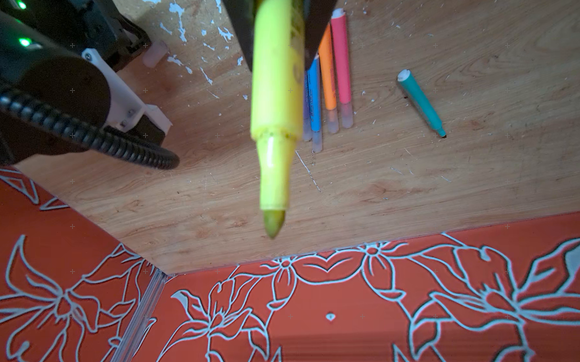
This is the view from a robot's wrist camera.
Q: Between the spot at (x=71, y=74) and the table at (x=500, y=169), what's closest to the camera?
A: Measured from the camera, the closer of the spot at (x=71, y=74) and the table at (x=500, y=169) is the spot at (x=71, y=74).
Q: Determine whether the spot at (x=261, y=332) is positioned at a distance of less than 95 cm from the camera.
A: yes
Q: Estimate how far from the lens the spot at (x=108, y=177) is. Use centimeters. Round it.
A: The camera's distance to the spot at (x=108, y=177) comes out to 43 cm.
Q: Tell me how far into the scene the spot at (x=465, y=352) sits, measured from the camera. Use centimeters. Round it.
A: The spot at (x=465, y=352) has a depth from the camera of 37 cm.
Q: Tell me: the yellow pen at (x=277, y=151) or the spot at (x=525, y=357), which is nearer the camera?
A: Between the spot at (x=525, y=357) and the yellow pen at (x=277, y=151), the nearer to the camera turns out to be the yellow pen at (x=277, y=151).
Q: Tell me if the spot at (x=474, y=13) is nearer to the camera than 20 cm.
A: no
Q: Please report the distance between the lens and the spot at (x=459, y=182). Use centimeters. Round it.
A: Seen from the camera, the spot at (x=459, y=182) lies at a depth of 39 cm.
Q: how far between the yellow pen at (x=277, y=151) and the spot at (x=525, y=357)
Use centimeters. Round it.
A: The vector from the yellow pen at (x=277, y=151) to the spot at (x=525, y=357) has a length of 54 cm.
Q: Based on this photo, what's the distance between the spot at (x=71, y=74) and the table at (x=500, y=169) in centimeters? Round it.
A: Straight-line distance, the spot at (x=71, y=74) to the table at (x=500, y=169): 54 cm.
